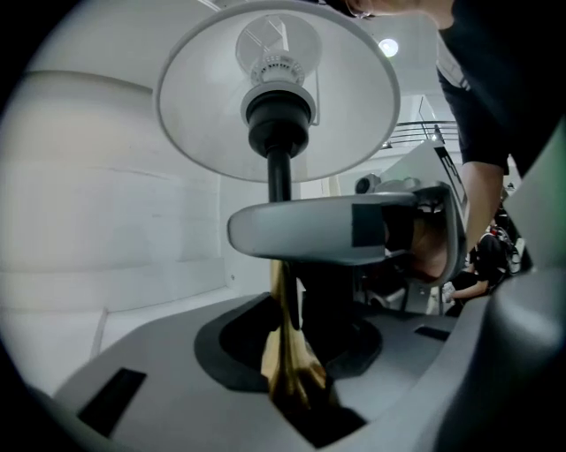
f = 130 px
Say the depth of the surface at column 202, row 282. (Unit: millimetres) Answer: 280
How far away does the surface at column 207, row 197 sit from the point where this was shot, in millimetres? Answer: 310
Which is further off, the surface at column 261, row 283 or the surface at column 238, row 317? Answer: surface at column 261, row 283
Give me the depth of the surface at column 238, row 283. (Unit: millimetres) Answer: 291
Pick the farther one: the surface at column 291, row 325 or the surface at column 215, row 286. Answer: surface at column 215, row 286
